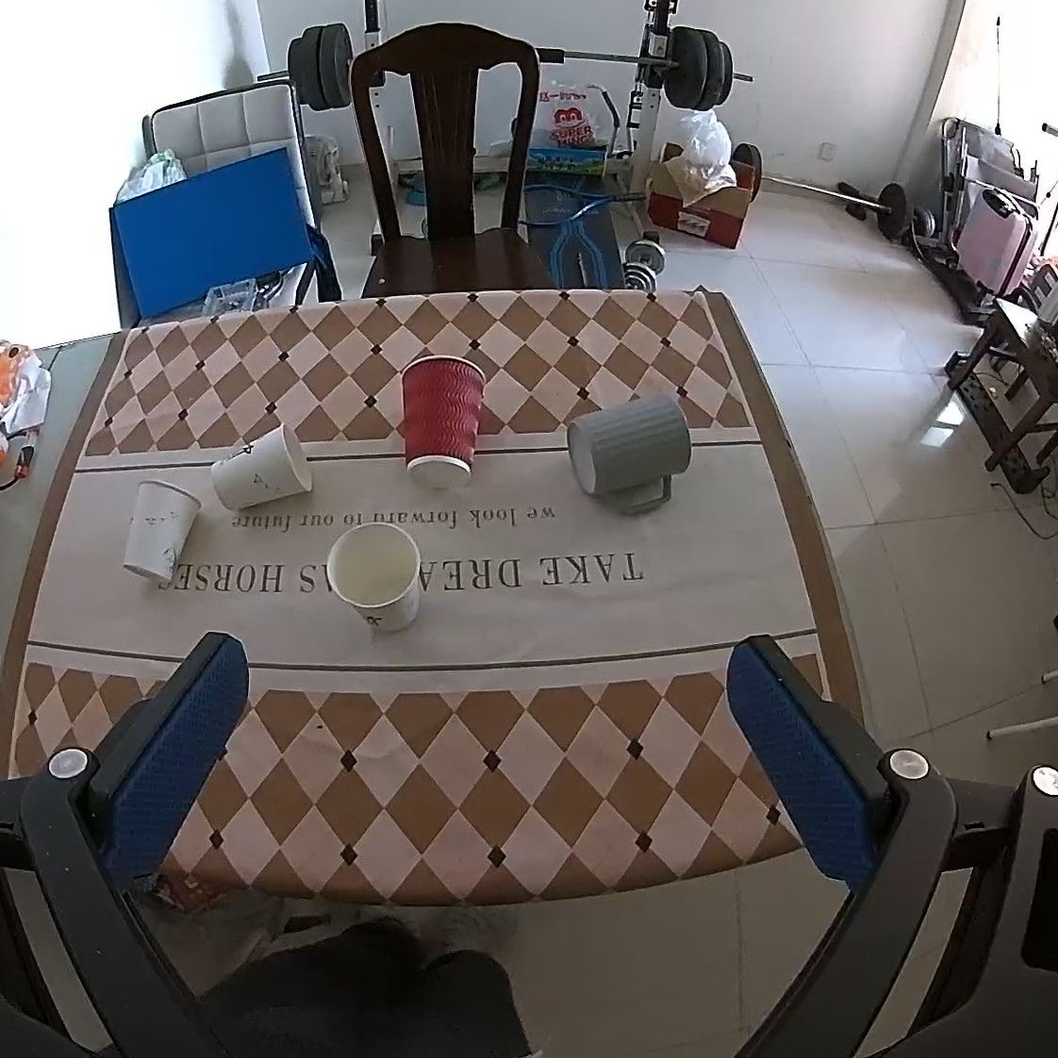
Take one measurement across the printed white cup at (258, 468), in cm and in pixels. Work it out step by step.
True size ≈ 6.1 cm
Edges: (249, 443), (270, 500)
Size in pixels = √((270 - 249)² + (500 - 443)²) = 61 px
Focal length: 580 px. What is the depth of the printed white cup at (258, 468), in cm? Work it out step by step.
Depth = focal length × true size / size in pixels = 580 × 6.1 / 61 = 58.0 cm
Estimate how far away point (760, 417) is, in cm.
65.0
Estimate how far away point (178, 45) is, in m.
1.170
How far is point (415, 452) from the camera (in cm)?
56.0
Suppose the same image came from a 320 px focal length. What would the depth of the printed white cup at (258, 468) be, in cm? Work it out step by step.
Depth = focal length × true size / size in pixels = 320 × 6.1 / 61 = 32.0 cm
